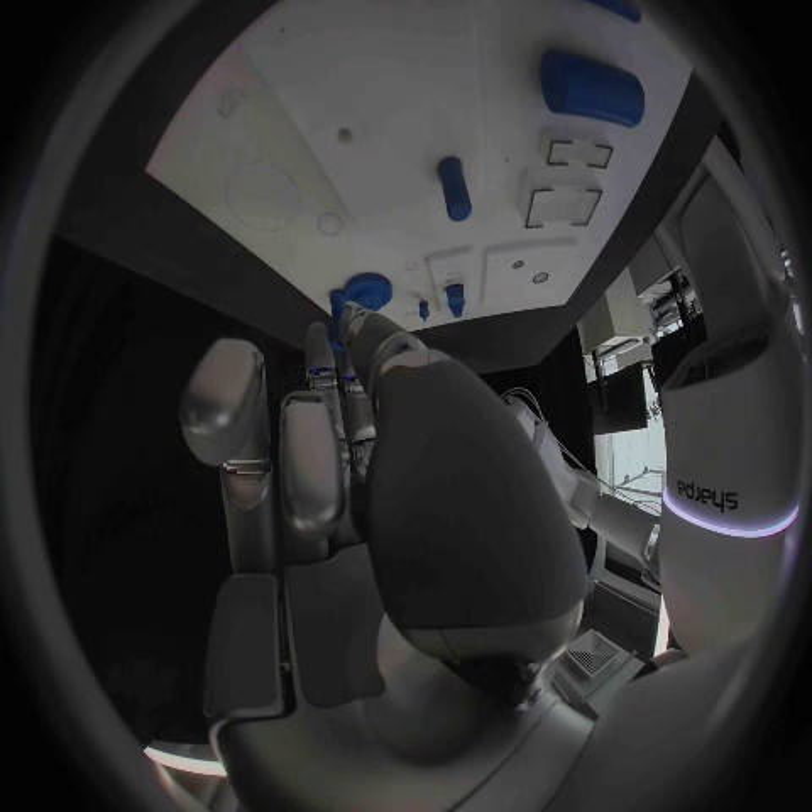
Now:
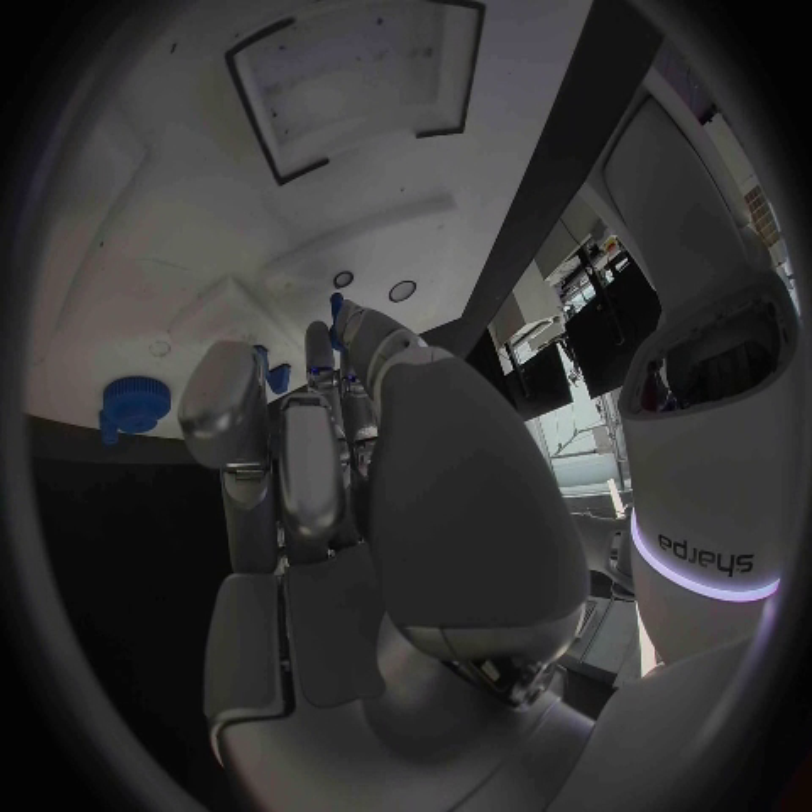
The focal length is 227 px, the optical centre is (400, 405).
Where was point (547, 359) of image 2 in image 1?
[629, 378]
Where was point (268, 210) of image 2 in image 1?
[505, 220]
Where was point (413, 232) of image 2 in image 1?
[556, 247]
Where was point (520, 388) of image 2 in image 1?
[599, 399]
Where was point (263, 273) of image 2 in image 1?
[487, 244]
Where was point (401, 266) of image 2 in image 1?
[545, 256]
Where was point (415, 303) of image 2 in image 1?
[543, 283]
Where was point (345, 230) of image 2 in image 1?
[529, 239]
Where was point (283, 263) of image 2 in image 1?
[499, 243]
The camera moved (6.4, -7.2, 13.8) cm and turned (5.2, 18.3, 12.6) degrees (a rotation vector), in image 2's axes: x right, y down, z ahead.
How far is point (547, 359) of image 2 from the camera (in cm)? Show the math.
Match in image 1: (629, 378)
Lens distortion: too large to triangulate
Depth ≈ 139.5 cm
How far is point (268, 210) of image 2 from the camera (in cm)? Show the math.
Match in image 1: (505, 220)
Lens distortion: too large to triangulate
Depth ≈ 7.4 cm
